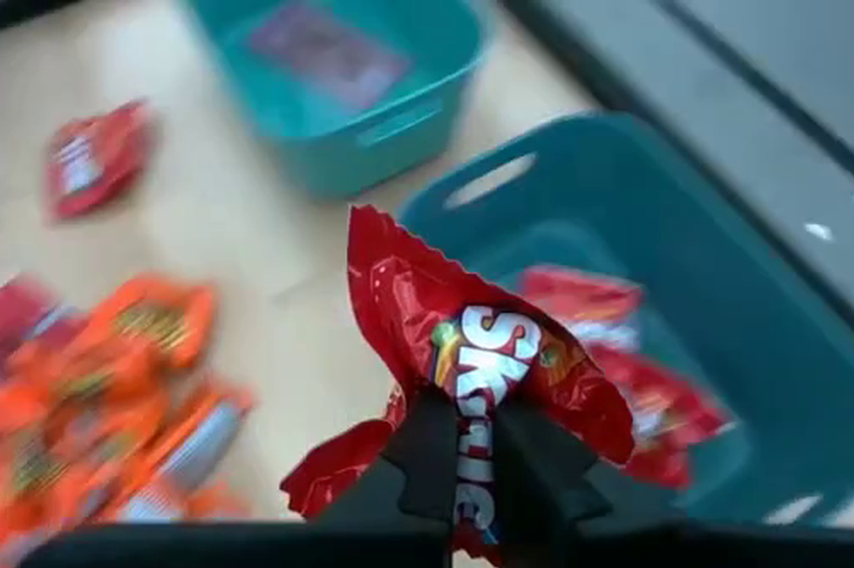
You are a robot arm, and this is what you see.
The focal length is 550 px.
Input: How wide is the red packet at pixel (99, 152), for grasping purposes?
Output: 6.5 centimeters
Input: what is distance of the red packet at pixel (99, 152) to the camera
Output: 34.9 centimeters
